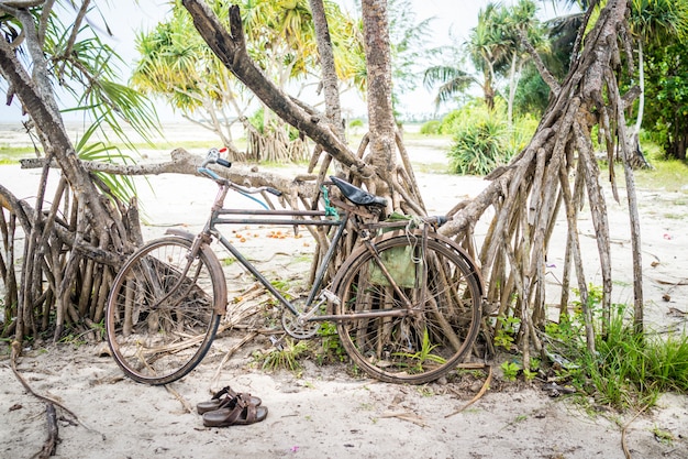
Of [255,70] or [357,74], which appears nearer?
[255,70]

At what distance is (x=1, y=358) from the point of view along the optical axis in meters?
3.24

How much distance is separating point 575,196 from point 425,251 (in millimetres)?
957

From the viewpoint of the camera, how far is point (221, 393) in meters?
2.64

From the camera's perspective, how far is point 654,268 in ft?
15.6

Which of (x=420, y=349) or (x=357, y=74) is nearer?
(x=420, y=349)

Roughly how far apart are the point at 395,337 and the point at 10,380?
80.2 inches

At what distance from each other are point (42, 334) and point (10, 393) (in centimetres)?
82

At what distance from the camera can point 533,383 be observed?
287 centimetres

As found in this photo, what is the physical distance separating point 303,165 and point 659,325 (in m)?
13.5

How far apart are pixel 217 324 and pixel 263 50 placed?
48.0ft

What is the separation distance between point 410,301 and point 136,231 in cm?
185

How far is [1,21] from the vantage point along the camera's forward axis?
370 centimetres

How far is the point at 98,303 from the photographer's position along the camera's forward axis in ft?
11.9

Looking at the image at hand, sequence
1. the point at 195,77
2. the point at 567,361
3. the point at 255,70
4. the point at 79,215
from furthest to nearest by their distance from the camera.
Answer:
the point at 195,77
the point at 79,215
the point at 567,361
the point at 255,70

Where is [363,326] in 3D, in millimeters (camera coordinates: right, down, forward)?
(106, 534, 3148)

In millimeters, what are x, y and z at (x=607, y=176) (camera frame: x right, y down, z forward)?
(5238, -1050, 11344)

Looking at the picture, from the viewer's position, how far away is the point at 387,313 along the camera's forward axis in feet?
9.73

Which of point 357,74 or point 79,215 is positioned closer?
point 79,215

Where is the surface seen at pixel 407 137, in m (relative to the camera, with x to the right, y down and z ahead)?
(3.39, -4.95, 30.56)

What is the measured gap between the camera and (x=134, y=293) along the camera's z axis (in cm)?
349

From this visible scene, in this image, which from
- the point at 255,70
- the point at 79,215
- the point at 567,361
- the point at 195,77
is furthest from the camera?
the point at 195,77

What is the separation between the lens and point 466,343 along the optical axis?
2951mm
